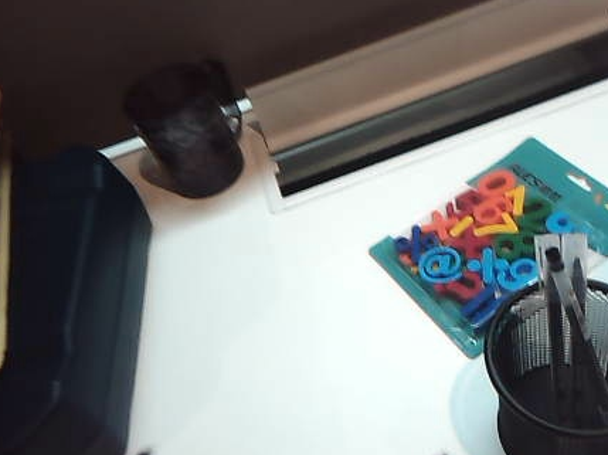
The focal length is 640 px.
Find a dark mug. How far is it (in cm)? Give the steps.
Position in the image: (184, 129)
Edge pixels: (170, 65), (206, 195)
Span in pixels = √((206 − 170)² + (195 − 65)²) = 135 px
Actual span ≈ 12.0 cm
Depth = focal length × actual span ÷ span in pixels = 640 × 12.0 ÷ 135 = 56.9 cm
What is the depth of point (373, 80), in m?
0.630
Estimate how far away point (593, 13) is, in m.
0.644
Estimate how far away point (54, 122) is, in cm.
60.1
